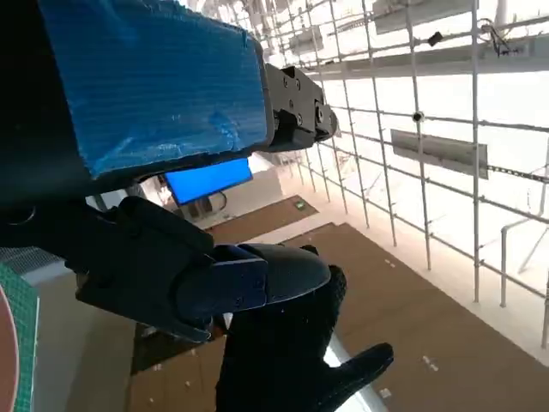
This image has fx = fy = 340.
Operator: Estimate how far from the lens the point at x=184, y=366 is.
[A] 2.53 m
[B] 0.73 m
[C] 1.36 m
[D] 0.39 m
Robot: A
Operator: How far would I have to move to get from the point at x=212, y=180 to the point at x=498, y=19 in a straight line?
[A] 4.12 m
[B] 2.00 m
[C] 8.50 m
[D] 17.53 m
Robot: B
Operator: What is the depth value of the point at x=212, y=180?
[A] 2.63 m
[B] 4.81 m
[C] 1.44 m
Robot: C
Operator: As seen in the photo, which lies farther from the camera: the point at x=133, y=386 or the point at x=392, y=376?
[A] the point at x=392, y=376
[B] the point at x=133, y=386
Robot: B
Operator: Estimate how far from the lens the point at x=380, y=209 is.
[A] 7.36 m
[B] 3.94 m
Robot: B
